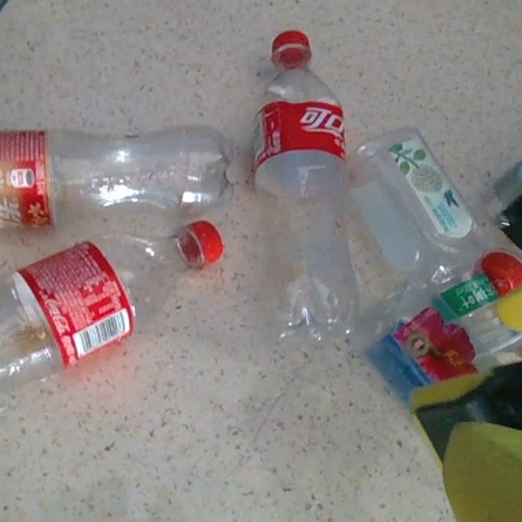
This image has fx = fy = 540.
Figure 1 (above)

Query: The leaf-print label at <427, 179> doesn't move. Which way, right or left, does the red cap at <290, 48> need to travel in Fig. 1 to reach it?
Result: Right.
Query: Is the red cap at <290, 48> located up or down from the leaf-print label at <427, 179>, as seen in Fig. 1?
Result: Up.
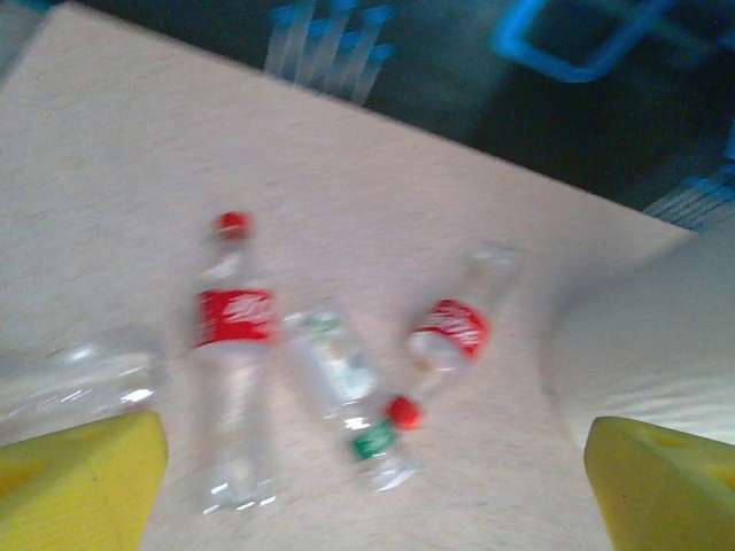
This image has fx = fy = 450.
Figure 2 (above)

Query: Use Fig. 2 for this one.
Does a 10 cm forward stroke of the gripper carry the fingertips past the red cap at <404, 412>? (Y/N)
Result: N.
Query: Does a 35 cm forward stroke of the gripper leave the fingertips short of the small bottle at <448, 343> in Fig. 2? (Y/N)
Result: N.
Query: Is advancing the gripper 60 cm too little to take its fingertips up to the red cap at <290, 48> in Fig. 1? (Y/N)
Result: N.
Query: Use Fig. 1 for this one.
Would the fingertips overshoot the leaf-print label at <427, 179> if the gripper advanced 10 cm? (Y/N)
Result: N.
